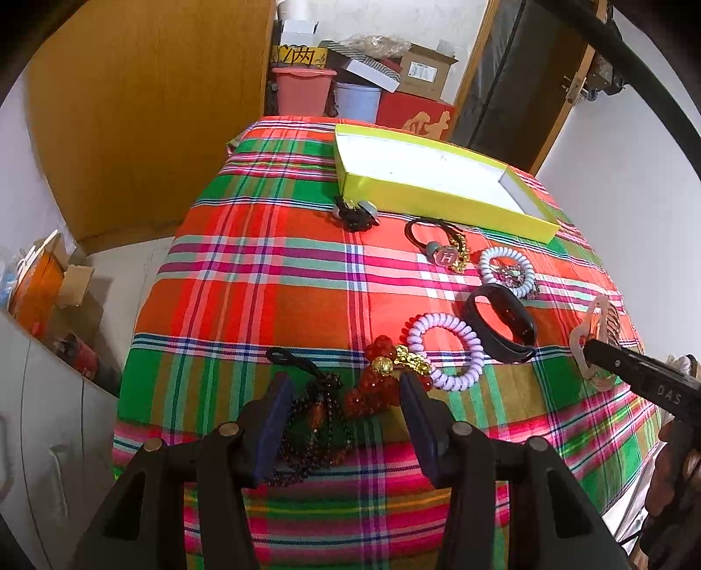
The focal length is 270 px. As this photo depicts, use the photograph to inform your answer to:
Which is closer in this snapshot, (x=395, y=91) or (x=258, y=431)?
(x=258, y=431)

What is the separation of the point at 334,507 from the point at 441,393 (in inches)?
3.42

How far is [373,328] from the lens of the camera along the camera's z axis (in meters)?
0.16

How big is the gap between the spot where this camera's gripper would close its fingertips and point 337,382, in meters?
0.006

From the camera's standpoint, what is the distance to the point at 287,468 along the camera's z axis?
107mm

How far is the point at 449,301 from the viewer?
186 mm

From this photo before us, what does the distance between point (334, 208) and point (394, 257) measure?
0.07 metres

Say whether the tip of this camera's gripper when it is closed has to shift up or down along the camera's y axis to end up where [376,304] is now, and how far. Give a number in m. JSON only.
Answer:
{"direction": "up", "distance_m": 0.036}

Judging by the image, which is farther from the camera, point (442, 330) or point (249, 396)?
point (442, 330)

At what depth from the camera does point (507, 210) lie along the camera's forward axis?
0.23 m

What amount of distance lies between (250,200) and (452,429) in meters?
0.22

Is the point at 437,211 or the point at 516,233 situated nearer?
the point at 437,211

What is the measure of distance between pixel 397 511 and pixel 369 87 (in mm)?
1133

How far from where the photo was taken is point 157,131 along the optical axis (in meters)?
0.47

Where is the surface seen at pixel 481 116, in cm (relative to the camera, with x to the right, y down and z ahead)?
(92.7, -130.7, 134.5)

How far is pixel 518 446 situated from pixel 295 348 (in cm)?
11.8

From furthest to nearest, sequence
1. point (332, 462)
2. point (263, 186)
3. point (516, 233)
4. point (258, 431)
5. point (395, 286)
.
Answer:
point (516, 233) > point (263, 186) > point (395, 286) > point (332, 462) > point (258, 431)

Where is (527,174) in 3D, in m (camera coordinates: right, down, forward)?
(0.395, -0.289, 0.440)

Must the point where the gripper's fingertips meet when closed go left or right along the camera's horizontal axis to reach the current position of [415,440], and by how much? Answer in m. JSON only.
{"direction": "right", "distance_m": 0.025}

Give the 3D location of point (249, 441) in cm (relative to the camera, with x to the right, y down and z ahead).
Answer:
(-3.0, 4.1, 7.1)

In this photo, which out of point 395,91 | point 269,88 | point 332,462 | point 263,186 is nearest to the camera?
point 332,462

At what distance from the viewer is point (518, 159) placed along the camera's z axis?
1518mm

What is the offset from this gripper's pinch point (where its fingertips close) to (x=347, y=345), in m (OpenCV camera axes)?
(0.000, -0.013, 0.022)

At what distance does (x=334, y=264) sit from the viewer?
0.606ft

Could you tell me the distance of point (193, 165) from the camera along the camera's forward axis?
2.019 feet

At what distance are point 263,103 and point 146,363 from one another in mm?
722

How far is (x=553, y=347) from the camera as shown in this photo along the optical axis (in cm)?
17.9
